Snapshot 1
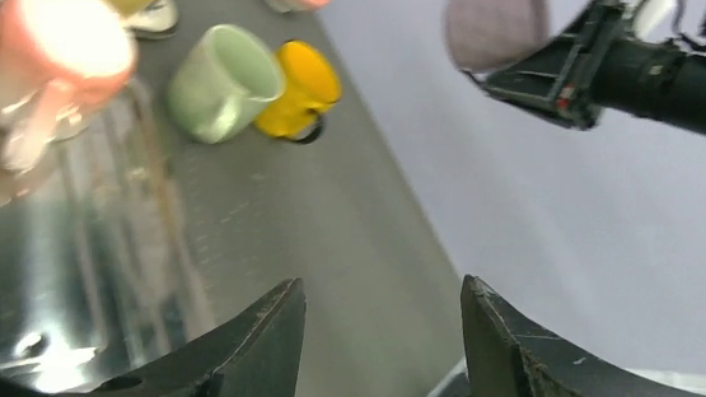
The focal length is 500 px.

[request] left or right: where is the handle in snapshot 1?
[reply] left
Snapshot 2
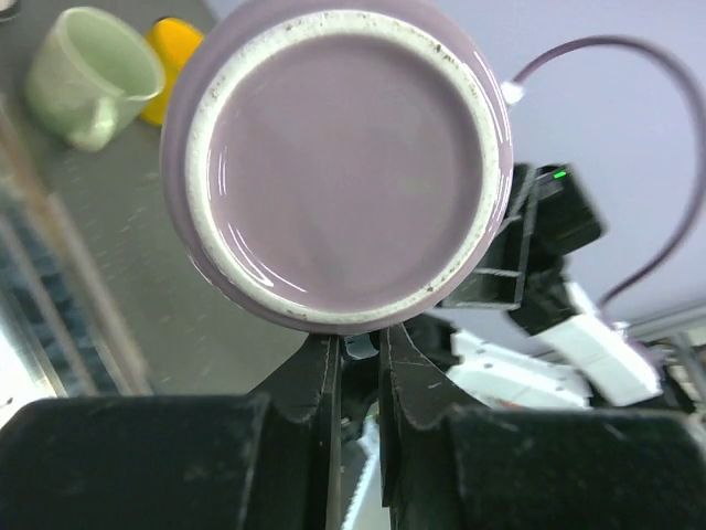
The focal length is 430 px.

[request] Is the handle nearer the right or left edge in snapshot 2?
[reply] left
